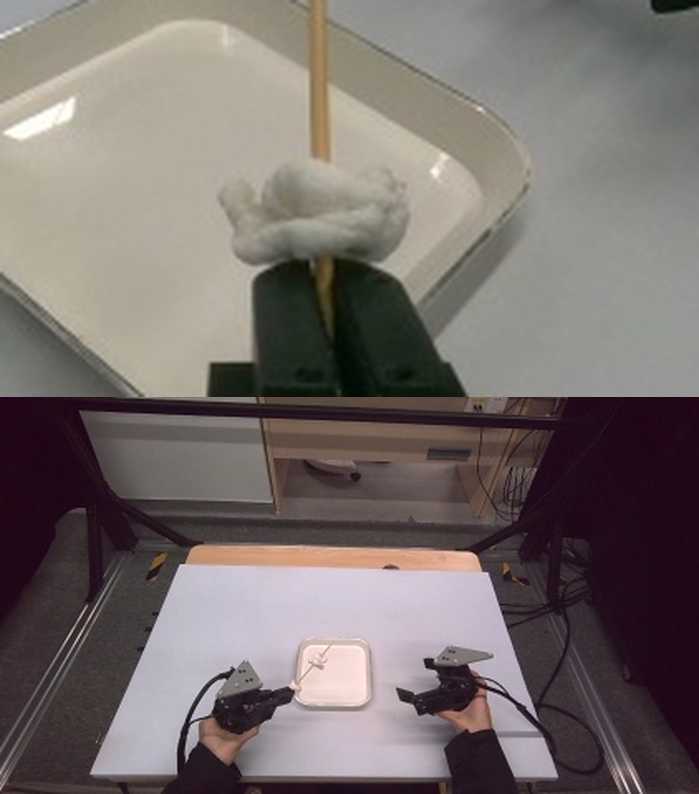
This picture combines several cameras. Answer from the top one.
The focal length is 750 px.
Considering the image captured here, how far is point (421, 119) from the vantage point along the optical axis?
0.258m

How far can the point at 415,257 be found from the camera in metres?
0.220

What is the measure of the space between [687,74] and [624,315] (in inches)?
5.89

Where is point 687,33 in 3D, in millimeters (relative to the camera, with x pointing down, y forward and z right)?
(-71, 361, 145)

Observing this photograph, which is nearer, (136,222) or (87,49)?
(136,222)

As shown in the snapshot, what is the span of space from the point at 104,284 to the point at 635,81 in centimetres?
23.2

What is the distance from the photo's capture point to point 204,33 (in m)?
0.278

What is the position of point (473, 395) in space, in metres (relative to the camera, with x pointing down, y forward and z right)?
(0.050, 0.193, 0.031)

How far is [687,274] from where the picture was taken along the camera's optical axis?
245mm

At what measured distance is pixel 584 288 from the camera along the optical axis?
0.230 m

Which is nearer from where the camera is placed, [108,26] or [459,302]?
[459,302]

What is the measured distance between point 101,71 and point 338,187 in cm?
17.9

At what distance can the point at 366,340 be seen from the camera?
8.3cm

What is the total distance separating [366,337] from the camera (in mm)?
83

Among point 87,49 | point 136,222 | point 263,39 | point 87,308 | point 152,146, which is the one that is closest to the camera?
point 87,308

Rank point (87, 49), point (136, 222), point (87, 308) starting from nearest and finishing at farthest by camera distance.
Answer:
point (87, 308) < point (136, 222) < point (87, 49)

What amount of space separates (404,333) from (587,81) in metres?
0.253

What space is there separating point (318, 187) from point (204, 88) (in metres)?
0.170

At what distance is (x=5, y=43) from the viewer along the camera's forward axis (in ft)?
0.728

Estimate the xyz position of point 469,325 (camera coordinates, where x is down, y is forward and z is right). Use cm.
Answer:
(3.5, 20.9, 3.2)

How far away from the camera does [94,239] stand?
19.6cm
